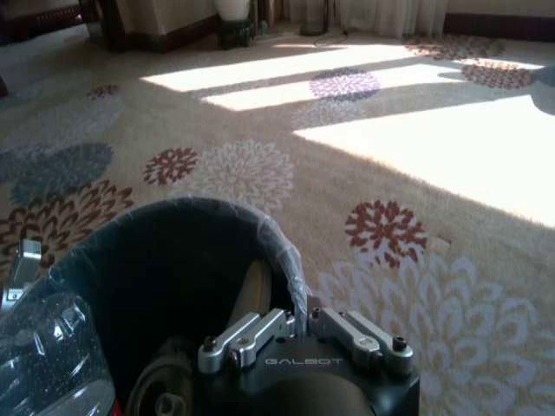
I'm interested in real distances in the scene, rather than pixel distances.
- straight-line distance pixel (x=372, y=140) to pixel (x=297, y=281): 1.001 m
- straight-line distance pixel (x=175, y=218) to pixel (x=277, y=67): 1.638 m
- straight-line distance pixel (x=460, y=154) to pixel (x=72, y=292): 1.111 m
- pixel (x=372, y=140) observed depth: 1.095 m
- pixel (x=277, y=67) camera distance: 1.729 m
